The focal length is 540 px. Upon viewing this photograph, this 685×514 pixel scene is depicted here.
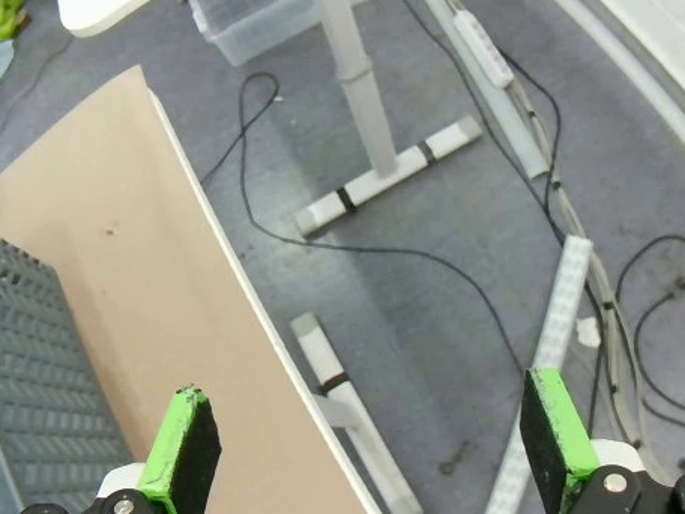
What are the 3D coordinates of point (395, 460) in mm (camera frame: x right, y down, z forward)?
(112, 441, 1130)

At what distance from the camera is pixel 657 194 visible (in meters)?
1.165

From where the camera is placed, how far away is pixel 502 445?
1.089 m

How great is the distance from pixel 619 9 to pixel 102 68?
5.354ft

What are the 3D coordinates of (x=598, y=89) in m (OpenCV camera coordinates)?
(0.661, -0.445, 1.280)

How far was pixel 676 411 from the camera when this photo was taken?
3.315 ft

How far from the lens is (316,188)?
1373 millimetres

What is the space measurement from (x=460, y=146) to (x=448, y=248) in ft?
0.852

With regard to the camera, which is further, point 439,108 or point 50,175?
point 439,108

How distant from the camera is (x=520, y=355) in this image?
1.138m

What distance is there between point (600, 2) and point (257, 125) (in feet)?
3.327

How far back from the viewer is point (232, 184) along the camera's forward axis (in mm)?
1432

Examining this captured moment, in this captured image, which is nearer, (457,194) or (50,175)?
(50,175)

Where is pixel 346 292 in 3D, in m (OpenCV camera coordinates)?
(0.008, 0.082, 1.271)

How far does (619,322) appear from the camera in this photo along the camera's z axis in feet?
3.609

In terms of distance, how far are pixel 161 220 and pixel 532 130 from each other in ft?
3.679

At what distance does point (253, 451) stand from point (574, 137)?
120.4 centimetres

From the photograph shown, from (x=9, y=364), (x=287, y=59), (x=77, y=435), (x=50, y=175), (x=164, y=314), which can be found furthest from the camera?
(x=287, y=59)

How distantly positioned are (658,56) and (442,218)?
2.364 ft

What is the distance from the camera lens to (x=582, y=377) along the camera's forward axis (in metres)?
1.085

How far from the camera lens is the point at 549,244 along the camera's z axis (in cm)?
119.4

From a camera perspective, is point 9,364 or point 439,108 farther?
point 439,108

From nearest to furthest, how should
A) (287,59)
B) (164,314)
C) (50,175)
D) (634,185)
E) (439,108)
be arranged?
1. (164,314)
2. (50,175)
3. (634,185)
4. (439,108)
5. (287,59)
